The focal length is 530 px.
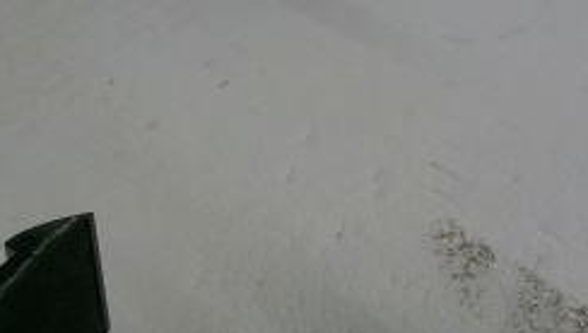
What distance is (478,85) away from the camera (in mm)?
201

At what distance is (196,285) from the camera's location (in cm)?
14.5

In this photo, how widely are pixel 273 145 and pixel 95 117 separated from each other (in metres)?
0.067

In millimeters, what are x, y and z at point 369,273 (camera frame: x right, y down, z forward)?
(22, 31, 147)

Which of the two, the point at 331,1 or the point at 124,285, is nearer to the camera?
the point at 124,285

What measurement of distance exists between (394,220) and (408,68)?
74 mm

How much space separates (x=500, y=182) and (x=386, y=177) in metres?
0.037

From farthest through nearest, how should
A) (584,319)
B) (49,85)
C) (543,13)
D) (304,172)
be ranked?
(543,13)
(49,85)
(304,172)
(584,319)

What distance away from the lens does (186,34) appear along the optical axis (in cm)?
22.5

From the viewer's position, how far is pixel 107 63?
0.695 ft

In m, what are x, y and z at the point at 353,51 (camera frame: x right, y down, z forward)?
(0.024, -0.046, 0.216)

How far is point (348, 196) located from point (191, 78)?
0.081 meters

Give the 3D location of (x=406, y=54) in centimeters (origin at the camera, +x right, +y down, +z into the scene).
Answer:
(4.5, -4.4, 21.4)

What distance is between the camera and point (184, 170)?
0.570 ft

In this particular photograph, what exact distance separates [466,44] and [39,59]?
17.3 cm

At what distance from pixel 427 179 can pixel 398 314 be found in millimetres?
50

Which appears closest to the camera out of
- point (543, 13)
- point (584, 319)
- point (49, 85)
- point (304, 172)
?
point (584, 319)

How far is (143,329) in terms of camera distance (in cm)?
13.6

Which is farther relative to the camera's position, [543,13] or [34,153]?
[543,13]

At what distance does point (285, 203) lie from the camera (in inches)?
6.46

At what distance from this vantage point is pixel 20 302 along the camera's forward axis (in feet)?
0.223

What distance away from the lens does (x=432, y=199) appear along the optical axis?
0.164 m

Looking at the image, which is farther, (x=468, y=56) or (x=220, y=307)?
(x=468, y=56)
